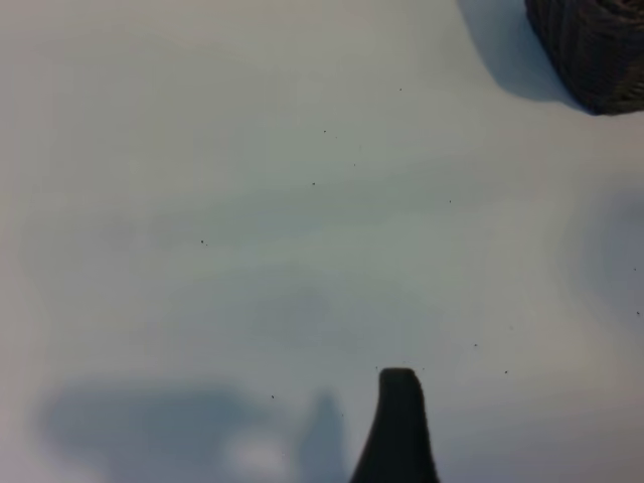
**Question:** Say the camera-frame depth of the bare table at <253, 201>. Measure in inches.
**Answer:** 15.6

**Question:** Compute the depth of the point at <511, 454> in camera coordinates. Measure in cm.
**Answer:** 32.4

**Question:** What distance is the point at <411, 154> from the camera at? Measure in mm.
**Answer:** 420

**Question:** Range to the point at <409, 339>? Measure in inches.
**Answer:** 13.9

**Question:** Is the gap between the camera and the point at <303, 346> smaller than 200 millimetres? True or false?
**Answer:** False.

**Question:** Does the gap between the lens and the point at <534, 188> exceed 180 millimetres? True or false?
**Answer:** True.

